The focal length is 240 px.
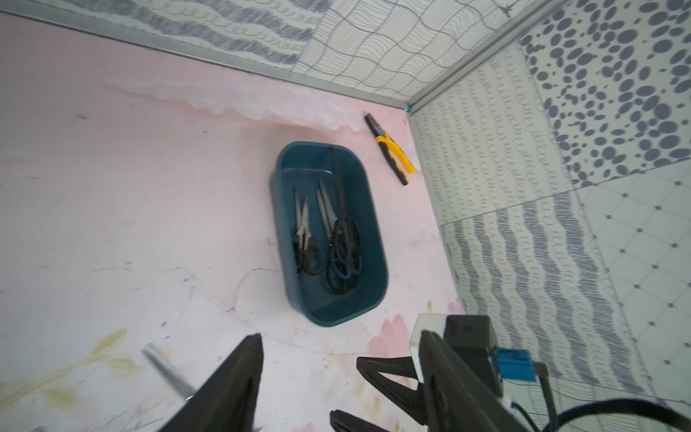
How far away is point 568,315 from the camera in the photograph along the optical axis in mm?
480

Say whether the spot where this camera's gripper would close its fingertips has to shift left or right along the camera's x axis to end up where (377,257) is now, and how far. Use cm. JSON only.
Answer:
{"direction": "right", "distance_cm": 6.0}

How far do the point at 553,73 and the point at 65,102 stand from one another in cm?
75.3

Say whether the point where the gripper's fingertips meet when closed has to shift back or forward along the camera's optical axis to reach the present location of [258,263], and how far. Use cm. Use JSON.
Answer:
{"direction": "forward", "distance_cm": 24.2}

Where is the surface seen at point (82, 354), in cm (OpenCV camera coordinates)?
(-24.0, 12.5, 22.5)

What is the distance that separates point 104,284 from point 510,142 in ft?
2.338

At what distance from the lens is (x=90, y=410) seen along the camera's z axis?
220mm

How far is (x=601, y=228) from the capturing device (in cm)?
43.3

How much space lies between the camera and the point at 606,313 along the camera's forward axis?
0.437 meters

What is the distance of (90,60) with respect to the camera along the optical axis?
0.929 feet

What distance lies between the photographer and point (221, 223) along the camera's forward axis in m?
0.322

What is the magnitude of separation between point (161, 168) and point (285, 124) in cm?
19.8

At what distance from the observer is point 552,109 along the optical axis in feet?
1.554

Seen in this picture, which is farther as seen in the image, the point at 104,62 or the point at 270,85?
the point at 270,85

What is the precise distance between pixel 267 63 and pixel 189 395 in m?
0.482

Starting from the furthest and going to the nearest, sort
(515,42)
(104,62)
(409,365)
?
(515,42) → (104,62) → (409,365)

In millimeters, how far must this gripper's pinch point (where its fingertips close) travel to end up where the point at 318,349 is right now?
299

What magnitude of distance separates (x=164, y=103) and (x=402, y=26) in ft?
1.394

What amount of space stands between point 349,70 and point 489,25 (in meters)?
0.305

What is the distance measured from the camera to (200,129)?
1.101 ft

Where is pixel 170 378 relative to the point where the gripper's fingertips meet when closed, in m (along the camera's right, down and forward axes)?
(-0.181, 0.116, 0.161)

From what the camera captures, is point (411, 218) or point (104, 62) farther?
point (411, 218)

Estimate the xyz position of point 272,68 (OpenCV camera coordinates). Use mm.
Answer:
(-124, -241, 441)

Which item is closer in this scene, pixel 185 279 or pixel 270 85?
pixel 185 279

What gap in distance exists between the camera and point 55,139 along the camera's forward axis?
0.250m

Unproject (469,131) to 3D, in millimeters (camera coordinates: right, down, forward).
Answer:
(322, -183, 604)

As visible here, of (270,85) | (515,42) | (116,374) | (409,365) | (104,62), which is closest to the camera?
(409,365)
